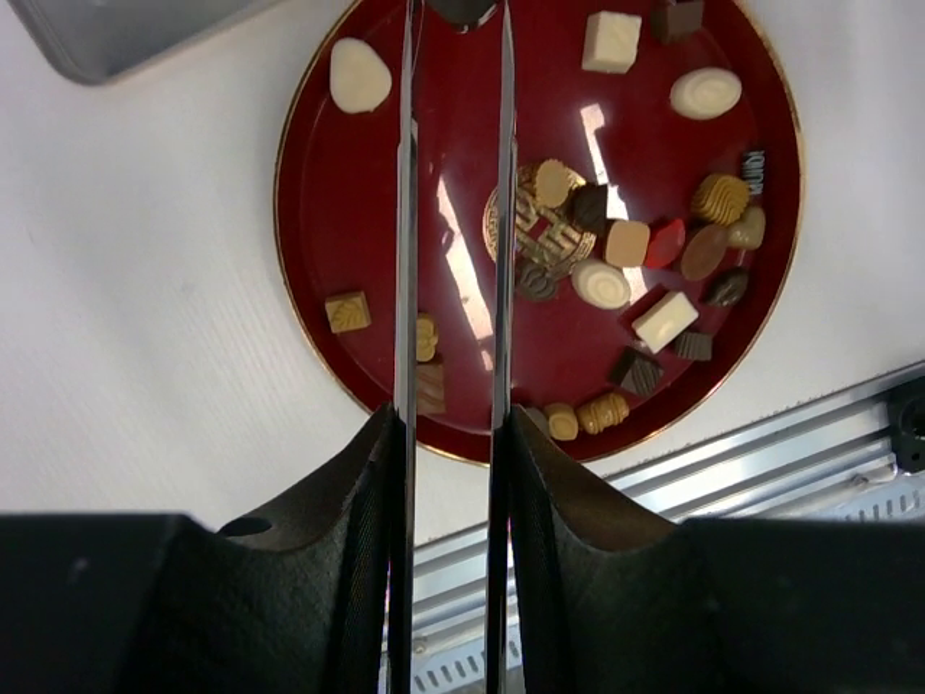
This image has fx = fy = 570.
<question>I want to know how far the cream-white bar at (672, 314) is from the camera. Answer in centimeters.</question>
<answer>approximately 34.6cm</answer>
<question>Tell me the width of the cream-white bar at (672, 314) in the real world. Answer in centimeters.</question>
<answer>approximately 2.3cm</answer>
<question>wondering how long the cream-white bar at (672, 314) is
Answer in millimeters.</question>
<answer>approximately 36mm</answer>
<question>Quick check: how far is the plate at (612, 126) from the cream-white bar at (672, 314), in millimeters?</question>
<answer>approximately 117mm</answer>
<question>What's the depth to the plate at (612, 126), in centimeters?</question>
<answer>approximately 32.6cm</answer>
